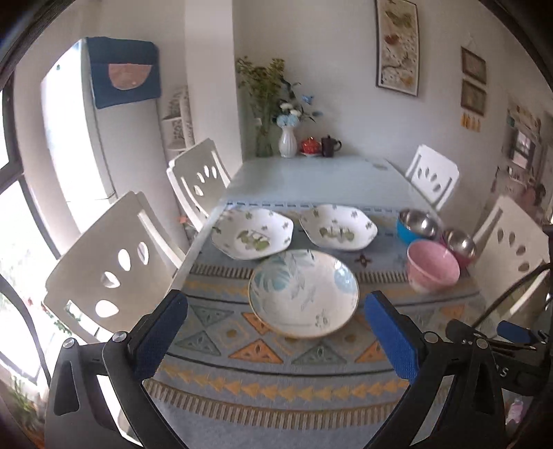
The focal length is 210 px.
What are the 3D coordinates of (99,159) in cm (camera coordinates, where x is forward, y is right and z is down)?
(65.1, -76.2, -30.8)

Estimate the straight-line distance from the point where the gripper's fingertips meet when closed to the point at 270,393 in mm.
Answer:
225

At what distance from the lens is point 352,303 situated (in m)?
0.333

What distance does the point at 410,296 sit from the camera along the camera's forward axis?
1.158 feet

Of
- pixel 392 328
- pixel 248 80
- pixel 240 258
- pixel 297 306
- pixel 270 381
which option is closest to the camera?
pixel 392 328

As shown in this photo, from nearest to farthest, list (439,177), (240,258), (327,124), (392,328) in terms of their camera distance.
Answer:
(392,328)
(240,258)
(439,177)
(327,124)

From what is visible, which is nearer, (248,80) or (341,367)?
(341,367)

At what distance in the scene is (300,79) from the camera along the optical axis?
2.818ft

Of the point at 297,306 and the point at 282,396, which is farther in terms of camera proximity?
the point at 297,306

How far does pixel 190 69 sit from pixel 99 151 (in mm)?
553

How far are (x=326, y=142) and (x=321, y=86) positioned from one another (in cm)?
30.1

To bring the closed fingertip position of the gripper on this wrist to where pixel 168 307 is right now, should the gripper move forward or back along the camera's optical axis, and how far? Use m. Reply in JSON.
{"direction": "back", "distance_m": 0.044}

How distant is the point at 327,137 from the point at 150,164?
3.233 ft

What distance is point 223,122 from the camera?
2.866 feet

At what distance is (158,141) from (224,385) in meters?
1.272

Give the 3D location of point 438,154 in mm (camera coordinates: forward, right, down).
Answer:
(691, 728, -338)

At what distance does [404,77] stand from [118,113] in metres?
1.442

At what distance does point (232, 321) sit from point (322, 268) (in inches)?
8.05

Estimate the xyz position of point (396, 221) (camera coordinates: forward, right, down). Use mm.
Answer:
(563, 366, -27)

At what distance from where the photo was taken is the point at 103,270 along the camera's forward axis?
32.4 centimetres

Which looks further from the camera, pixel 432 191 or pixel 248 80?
pixel 248 80

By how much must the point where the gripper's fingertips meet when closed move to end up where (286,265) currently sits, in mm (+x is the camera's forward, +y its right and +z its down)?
(297, 24, 37)

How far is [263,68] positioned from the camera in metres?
0.812

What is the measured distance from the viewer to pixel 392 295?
363mm

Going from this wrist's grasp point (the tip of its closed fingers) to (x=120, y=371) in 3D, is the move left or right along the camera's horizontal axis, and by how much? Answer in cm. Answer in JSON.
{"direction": "left", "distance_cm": 5.0}

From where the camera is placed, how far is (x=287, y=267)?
0.426 meters

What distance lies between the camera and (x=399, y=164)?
1.066 m
